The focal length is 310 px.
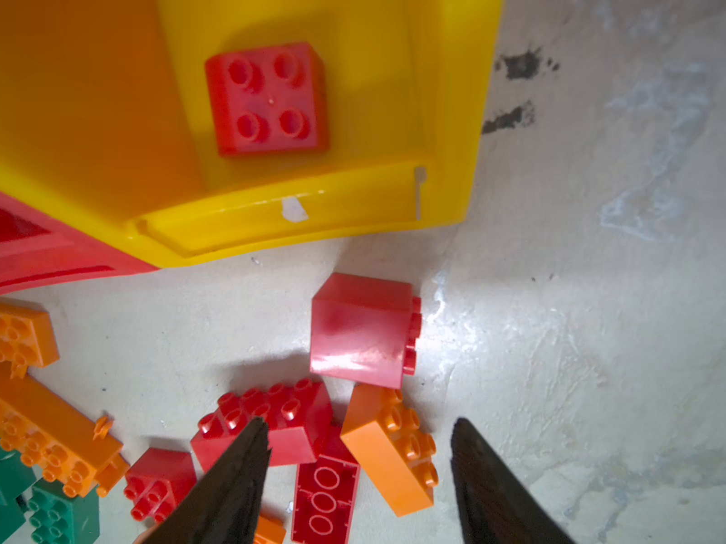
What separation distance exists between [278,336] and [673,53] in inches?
7.60

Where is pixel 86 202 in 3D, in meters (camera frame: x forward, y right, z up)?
(0.095, -0.087, 0.021)

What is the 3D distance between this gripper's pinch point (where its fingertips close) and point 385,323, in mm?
41

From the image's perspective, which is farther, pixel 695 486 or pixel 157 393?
pixel 157 393

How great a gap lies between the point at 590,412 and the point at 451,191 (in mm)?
130

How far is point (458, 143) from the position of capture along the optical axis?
7.5cm

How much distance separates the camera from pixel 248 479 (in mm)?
80

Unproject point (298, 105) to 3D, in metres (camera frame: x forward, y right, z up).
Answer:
(0.107, -0.023, 0.055)

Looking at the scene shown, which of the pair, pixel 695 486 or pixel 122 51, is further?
pixel 695 486

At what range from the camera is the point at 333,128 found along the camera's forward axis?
12.5cm

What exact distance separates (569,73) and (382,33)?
0.070 m

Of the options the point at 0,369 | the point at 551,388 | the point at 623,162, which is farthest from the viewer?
the point at 0,369

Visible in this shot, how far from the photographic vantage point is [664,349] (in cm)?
13.3

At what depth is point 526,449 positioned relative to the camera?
15.8 centimetres

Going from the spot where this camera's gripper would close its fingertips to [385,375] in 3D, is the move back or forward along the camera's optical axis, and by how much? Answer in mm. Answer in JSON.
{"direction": "forward", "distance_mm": 30}

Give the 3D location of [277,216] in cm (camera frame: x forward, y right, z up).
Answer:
(10.2, -2.9, 1.8)

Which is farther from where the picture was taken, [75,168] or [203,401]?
[203,401]

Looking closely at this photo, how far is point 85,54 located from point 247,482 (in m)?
0.130

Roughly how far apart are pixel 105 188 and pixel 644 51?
0.619ft

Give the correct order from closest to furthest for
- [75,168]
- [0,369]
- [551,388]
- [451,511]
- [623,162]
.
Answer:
1. [75,168]
2. [623,162]
3. [551,388]
4. [451,511]
5. [0,369]

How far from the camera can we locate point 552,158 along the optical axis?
0.120 metres

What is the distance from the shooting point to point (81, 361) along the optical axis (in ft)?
0.639

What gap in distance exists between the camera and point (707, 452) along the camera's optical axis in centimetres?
14.3

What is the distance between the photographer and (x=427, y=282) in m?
0.142

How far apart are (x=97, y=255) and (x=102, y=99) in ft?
0.177

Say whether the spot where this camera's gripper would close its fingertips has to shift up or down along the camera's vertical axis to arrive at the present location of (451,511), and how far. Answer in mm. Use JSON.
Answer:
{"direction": "down", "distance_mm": 80}

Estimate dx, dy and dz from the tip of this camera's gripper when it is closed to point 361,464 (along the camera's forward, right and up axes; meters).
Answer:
(0.045, 0.001, -0.032)
